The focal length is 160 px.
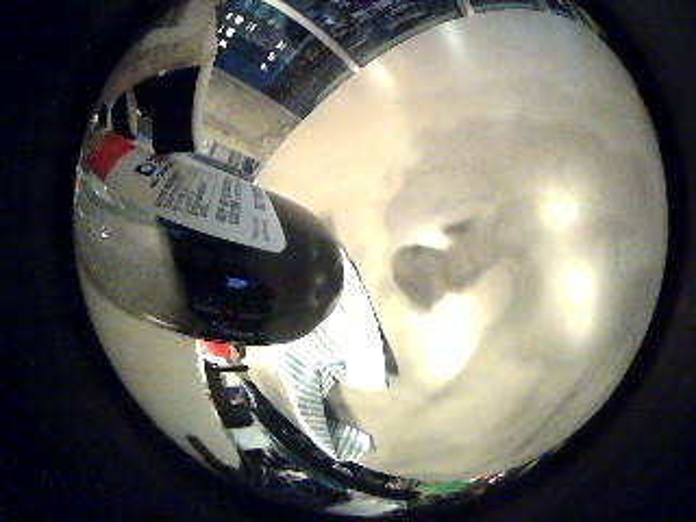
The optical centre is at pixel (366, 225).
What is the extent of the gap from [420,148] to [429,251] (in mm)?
131

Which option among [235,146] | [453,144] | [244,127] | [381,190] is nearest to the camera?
[453,144]

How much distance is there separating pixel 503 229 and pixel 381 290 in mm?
143

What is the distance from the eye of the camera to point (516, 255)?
0.365 feet

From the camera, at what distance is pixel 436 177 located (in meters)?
0.179

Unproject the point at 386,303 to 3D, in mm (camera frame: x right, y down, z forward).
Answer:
(18, 97, 173)

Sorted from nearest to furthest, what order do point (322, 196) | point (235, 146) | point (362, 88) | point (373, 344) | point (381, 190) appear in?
point (373, 344)
point (381, 190)
point (322, 196)
point (362, 88)
point (235, 146)

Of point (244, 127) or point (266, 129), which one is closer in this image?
point (244, 127)

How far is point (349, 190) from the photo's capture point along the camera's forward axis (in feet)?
0.857

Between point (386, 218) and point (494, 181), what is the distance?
130 mm

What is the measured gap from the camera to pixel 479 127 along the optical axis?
0.158m

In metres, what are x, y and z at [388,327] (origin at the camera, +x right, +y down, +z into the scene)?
(0.020, 0.123, 0.162)

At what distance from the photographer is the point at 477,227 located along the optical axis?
0.140 metres

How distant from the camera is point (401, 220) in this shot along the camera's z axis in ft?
0.628

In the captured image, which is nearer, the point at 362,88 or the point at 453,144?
the point at 453,144

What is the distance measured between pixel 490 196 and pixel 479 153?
53mm

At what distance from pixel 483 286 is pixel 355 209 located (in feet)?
0.612

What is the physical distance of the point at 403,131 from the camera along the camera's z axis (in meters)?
0.227

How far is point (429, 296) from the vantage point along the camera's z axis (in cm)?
14.8

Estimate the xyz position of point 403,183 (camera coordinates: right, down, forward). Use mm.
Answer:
(42, -43, 203)

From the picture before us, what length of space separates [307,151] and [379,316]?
420mm

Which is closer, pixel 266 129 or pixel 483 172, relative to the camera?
pixel 483 172

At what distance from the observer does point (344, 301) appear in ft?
0.630
